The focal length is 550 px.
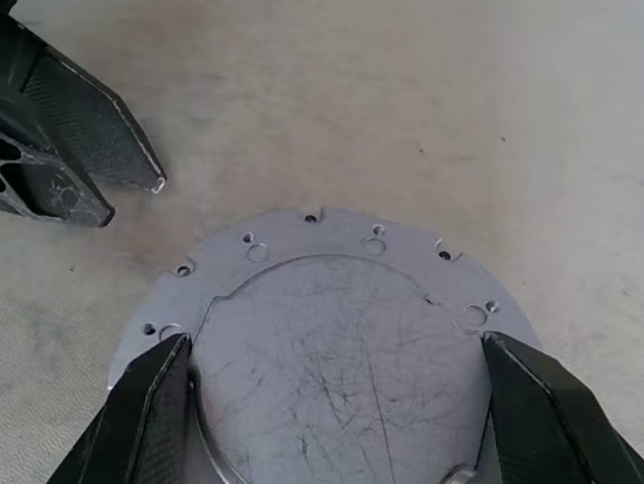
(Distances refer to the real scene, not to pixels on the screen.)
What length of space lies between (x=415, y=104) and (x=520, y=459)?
0.142 metres

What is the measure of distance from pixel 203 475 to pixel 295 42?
169 mm

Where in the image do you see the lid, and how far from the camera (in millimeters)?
(339, 385), 98 millimeters

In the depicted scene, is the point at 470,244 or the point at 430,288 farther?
the point at 470,244

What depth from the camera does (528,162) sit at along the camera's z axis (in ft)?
0.626

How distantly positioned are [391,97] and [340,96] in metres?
0.018

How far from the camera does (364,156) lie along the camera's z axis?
188mm

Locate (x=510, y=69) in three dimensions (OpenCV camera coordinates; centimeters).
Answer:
(7.0, -6.4, 21.3)

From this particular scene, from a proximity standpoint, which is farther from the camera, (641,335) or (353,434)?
(641,335)

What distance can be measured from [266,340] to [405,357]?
0.026m

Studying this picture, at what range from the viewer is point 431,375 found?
0.332ft

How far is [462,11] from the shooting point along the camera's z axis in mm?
228

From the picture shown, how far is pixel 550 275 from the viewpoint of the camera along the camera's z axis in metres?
0.167

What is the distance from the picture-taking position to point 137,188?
0.575 ft

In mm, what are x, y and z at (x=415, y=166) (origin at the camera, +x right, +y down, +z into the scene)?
(31, -25, 187)

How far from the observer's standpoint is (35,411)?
0.137 metres

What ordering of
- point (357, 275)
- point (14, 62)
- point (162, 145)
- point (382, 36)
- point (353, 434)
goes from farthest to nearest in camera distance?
point (382, 36) > point (162, 145) > point (14, 62) > point (357, 275) > point (353, 434)

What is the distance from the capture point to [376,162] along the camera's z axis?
7.36 inches
